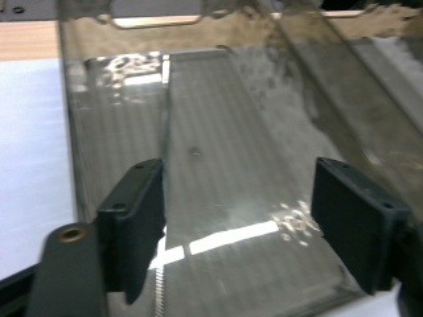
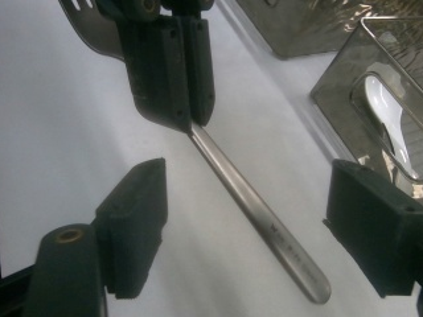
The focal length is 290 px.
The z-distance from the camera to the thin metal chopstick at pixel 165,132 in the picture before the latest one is nine inches.
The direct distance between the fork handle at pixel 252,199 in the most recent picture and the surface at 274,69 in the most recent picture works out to eight inches.
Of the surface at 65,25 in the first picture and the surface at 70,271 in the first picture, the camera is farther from the surface at 65,25 in the first picture.
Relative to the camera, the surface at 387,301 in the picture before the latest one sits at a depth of seven inches.
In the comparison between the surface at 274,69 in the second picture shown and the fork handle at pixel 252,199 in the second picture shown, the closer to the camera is the fork handle at pixel 252,199 in the second picture shown.
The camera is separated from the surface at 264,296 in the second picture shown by six inches.
